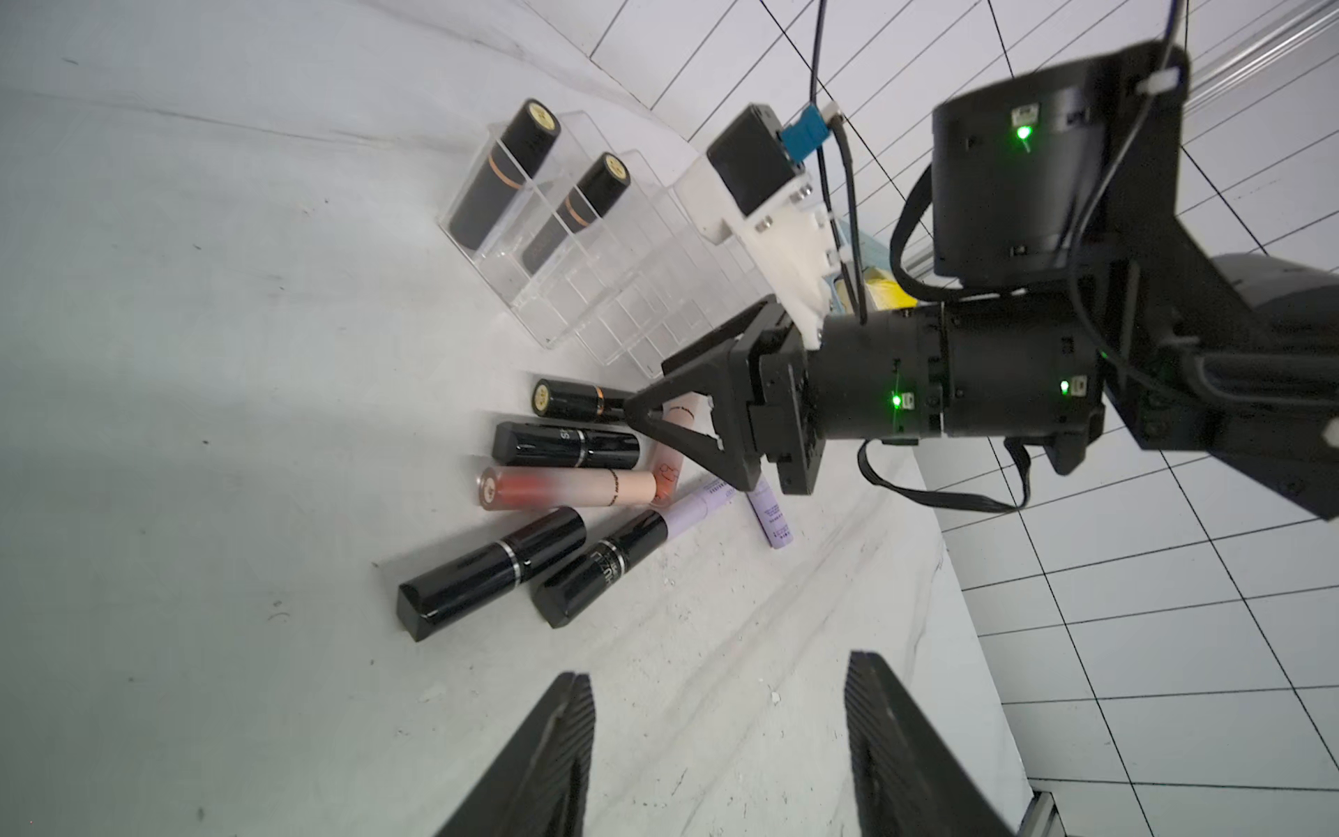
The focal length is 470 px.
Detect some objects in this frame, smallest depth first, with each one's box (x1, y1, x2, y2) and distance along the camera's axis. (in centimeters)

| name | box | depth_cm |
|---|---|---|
| black lipstick tube | [396, 508, 586, 642] | 16.3 |
| black lipstick tube | [447, 99, 561, 251] | 21.1 |

